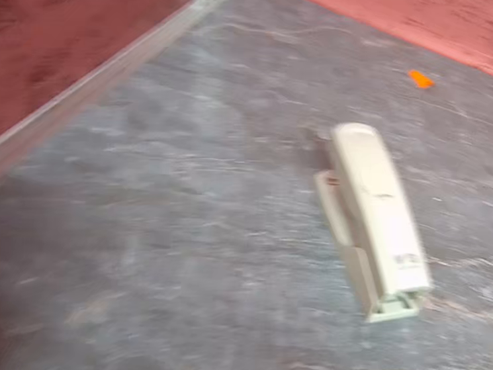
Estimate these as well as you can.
- The beige stapler located at <376, 220> — how long is it?
- 10.5 centimetres.
- From where this photo was taken, how far away is the beige stapler located at <376, 220>?
- 22.4 centimetres.
